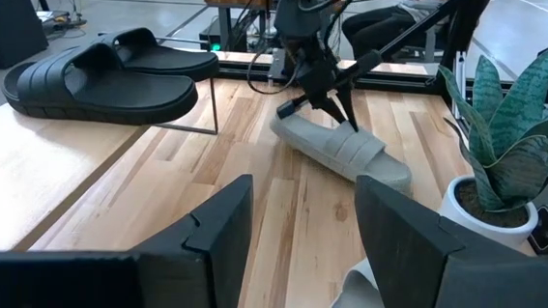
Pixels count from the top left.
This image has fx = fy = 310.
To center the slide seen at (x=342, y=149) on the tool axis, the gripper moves 8.3 centimeters to the right and 12.8 centimeters down.
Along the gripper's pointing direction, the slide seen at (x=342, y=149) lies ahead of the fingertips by 35.6 centimeters.
